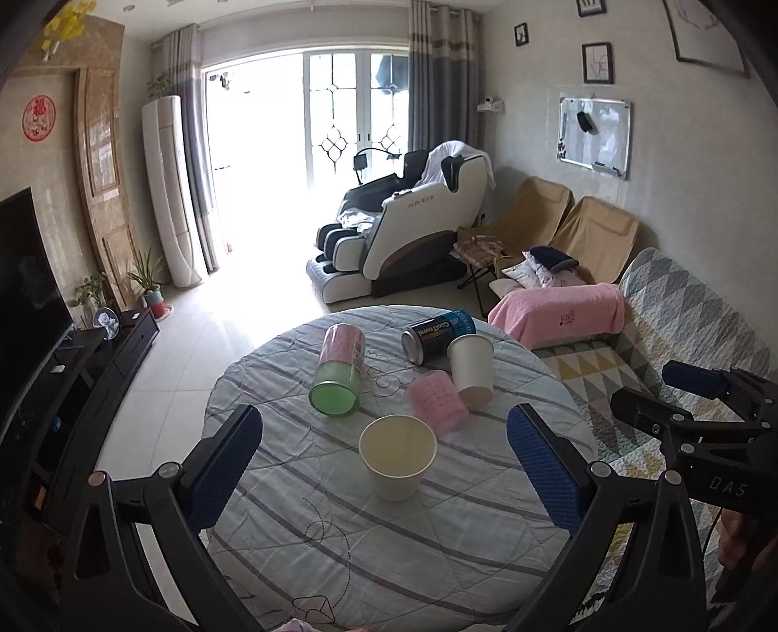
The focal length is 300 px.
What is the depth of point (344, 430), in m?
0.362
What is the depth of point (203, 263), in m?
2.303
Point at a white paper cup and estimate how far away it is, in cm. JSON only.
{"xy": [470, 366], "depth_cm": 38.8}
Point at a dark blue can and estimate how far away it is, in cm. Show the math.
Pixel: (437, 335)
Opposite edges: (404, 351), (473, 320)
Size in pixels = √((473 − 404)² + (351 − 320)²) = 76 px
Physical size ≈ 12.2 cm
Depth = focal length × physical size / size in pixels = 300 × 12.2 / 76 = 48.2 cm
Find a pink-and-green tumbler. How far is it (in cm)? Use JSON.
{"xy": [339, 370], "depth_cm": 36.9}
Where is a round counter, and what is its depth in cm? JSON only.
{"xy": [340, 535], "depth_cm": 24.6}
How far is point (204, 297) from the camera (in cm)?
203.7
